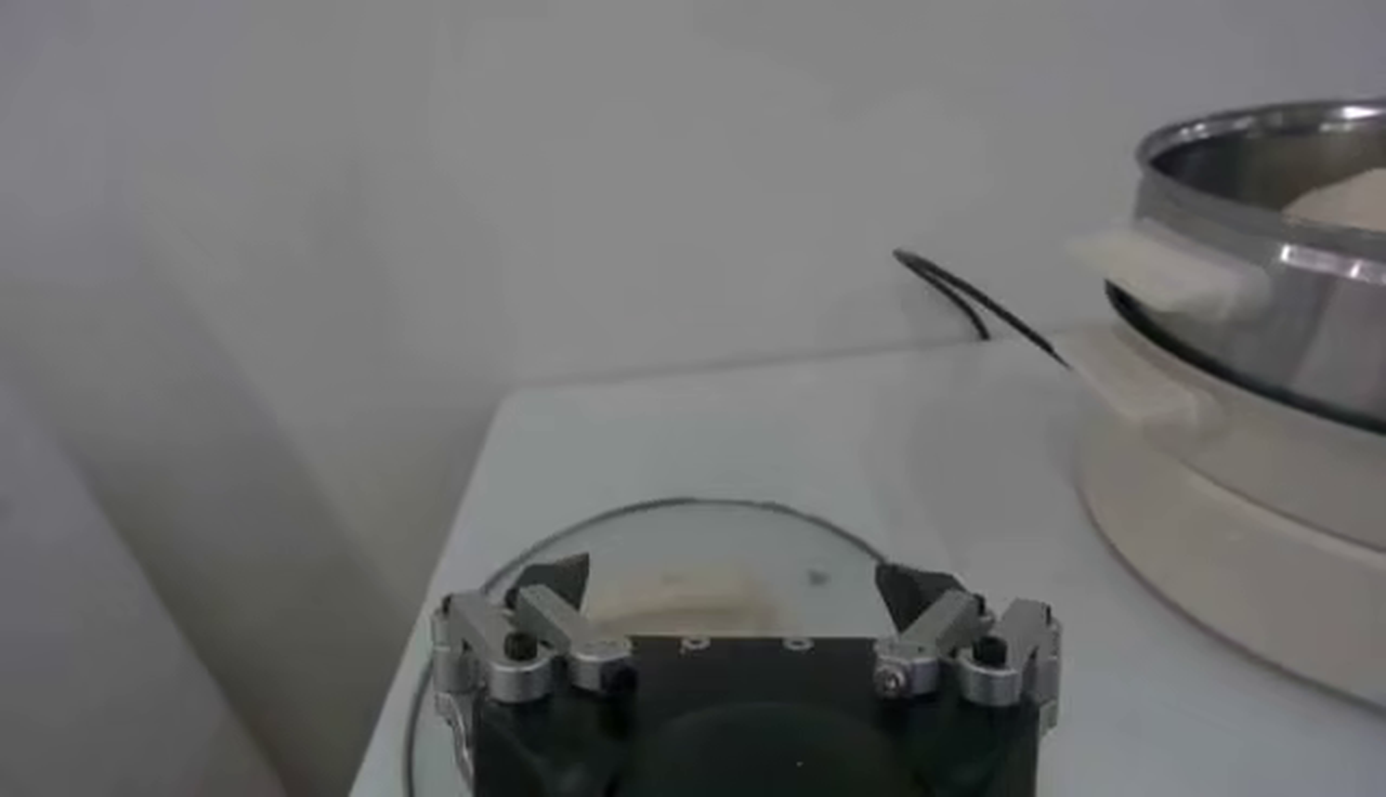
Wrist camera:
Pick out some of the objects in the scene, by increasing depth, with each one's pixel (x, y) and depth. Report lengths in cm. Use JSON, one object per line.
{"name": "metal steamer pot", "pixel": [1248, 343], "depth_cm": 31.0}
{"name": "white electric cooker", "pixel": [1237, 462], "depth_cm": 32.6}
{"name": "black power cord", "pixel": [938, 278], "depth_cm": 63.3}

